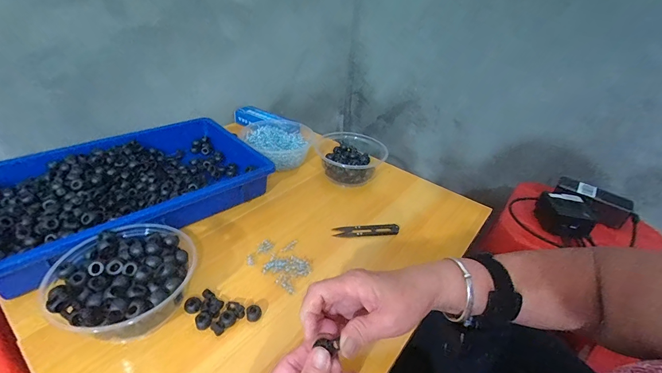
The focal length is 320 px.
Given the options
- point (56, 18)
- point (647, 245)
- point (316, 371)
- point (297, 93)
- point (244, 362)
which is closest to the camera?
point (316, 371)

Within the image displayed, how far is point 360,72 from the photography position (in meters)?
1.017

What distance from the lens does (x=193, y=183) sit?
53.7 centimetres

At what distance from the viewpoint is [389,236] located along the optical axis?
498 millimetres

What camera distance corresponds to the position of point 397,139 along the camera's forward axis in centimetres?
108.4

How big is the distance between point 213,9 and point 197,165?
0.326 meters

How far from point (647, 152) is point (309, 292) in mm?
855

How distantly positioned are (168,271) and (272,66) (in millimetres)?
659

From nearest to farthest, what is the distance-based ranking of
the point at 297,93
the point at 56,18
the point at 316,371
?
the point at 316,371
the point at 56,18
the point at 297,93

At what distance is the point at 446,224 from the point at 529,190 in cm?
32.8

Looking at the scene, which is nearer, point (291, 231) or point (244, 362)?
point (244, 362)

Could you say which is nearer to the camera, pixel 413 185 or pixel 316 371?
pixel 316 371

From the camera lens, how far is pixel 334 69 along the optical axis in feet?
3.311

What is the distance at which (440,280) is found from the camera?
0.288 m

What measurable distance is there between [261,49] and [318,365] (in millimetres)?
739

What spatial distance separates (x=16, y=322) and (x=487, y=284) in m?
0.482

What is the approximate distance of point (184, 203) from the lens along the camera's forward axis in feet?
1.432

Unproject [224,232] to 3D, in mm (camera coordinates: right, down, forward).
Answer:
(-157, 67, 471)

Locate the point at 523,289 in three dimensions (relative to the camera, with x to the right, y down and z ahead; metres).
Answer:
(0.186, 0.100, 0.310)

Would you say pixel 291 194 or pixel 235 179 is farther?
pixel 291 194

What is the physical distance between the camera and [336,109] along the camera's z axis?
1106mm

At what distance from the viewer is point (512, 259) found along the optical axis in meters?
0.318

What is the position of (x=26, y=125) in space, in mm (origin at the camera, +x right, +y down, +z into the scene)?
(-466, -93, 490)
